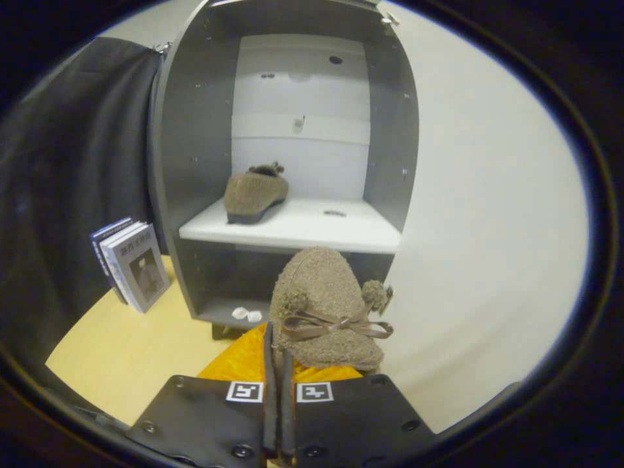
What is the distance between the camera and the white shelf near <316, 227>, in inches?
From where the picture was taken, the white shelf near <316, 227> is about 11.9 inches away.
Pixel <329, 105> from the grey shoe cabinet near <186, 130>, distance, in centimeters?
The 3D distance between pixel <329, 105> and the grey shoe cabinet near <186, 130> comes to 34.6 centimeters.
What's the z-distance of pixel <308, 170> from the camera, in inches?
From the lens, pixel <308, 170> is about 19.9 inches away.
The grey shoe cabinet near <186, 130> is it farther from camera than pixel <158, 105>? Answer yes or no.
Yes
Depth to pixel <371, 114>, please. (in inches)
Pixel <371, 114> lies at roughly 16.8 inches from the camera.
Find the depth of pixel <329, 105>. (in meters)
In camera coordinates, pixel <329, 105> has a depth of 0.430 meters.
